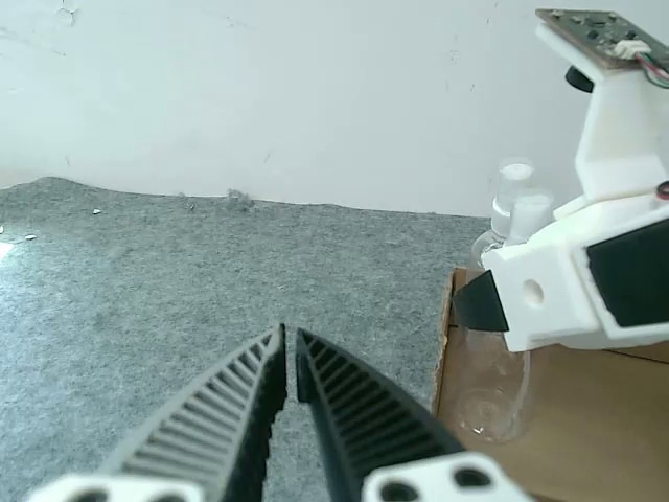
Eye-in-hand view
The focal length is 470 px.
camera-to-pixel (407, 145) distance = 20 inches.
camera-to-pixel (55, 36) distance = 21 inches.
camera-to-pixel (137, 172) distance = 24 inches.
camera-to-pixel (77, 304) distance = 17 inches.
